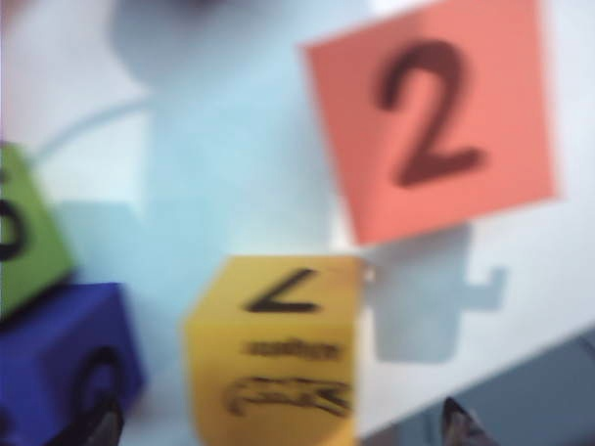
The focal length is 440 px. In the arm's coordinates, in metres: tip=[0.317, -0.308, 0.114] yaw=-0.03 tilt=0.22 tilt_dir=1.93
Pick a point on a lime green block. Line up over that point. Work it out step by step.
Lime green block: pixel (35, 259)
Spot straight below the gripper: (296, 345)
Gap right in the image ~ -0.100 m
Gap up in the image ~ 0.006 m
Image right, in the arm's axes = (cos(yaw), sin(yaw)) = (cos(-0.03), sin(-0.03)) = (1.000, -0.030)
Image up, in the arm's axes = (-sin(yaw), cos(yaw)) = (0.030, 1.000)
Move = gap right * image right + gap up * image up = -0.100 * (1.000, -0.030) + 0.006 * (0.030, 1.000) = (-0.100, 0.009) m
Goal = tip + move = (0.317, -0.308) + (-0.100, 0.009) = (0.217, -0.299) m
Distance to move = sqrt((-0.100)**2 + 0.009**2) = 0.100 m
Lined up to begin with (within 0.02 m)? 0.100 >= 0.02, so no
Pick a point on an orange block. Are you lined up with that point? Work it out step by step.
Orange block: pixel (432, 92)
Spot straight below the gripper: (296, 345)
Gap right in the image ~ 0.030 m
Gap up in the image ~ 0.067 m
Image right, in the arm's axes = (cos(yaw), sin(yaw)) = (cos(-0.03), sin(-0.03)) = (1.000, -0.030)
Image up, in the arm's axes = (-sin(yaw), cos(yaw)) = (0.030, 1.000)
Move = gap right * image right + gap up * image up = 0.030 * (1.000, -0.030) + 0.067 * (0.030, 1.000) = (0.032, 0.066) m
Goal = tip + move = (0.317, -0.308) + (0.032, 0.066) = (0.349, -0.242) m
Distance to move = sqrt(0.032**2 + 0.066**2) = 0.073 m
Lined up (within 0.02 m)? 0.073 >= 0.02, so no
